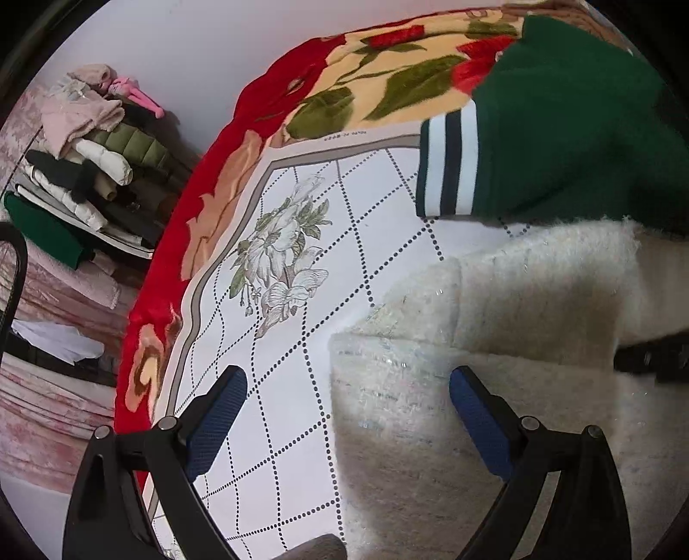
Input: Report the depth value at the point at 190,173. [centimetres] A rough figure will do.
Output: 133
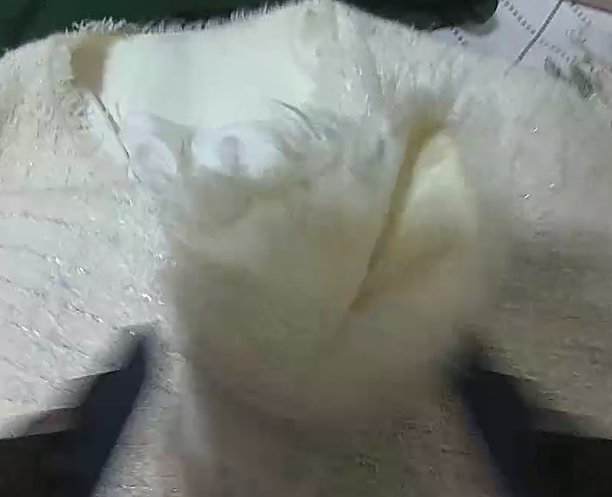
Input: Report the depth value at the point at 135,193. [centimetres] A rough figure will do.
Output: 21
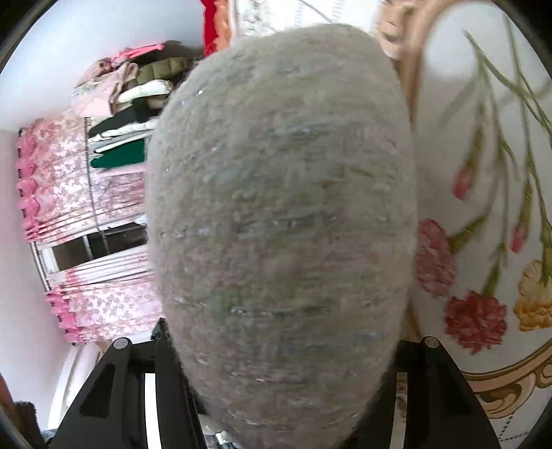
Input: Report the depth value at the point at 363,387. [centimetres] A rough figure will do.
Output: 5
